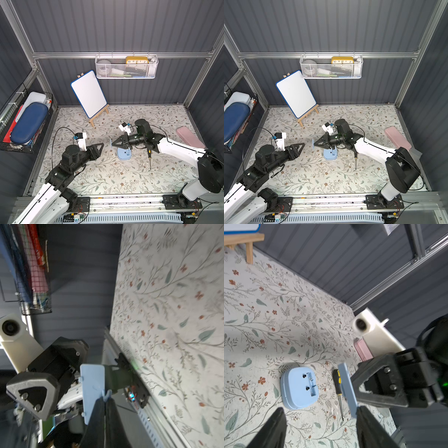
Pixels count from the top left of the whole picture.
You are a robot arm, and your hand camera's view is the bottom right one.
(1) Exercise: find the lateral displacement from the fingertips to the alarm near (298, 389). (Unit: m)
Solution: Left 0.049 m.
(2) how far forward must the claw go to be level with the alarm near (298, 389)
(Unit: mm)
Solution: 160 mm.
